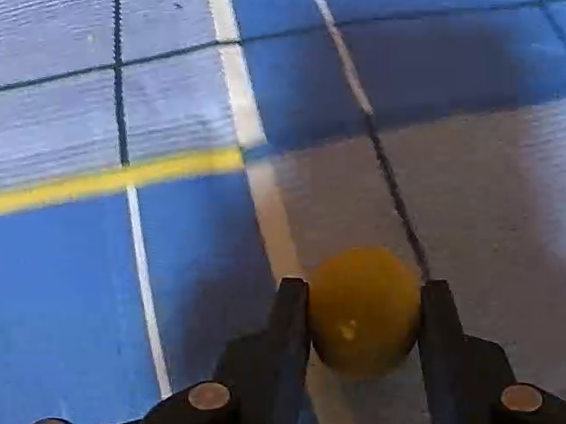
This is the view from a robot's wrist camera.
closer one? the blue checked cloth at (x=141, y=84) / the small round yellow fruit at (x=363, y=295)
The small round yellow fruit.
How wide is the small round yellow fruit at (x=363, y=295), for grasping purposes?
Around 0.023 meters.
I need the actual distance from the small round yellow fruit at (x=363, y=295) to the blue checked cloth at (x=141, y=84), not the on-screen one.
Around 0.113 meters.
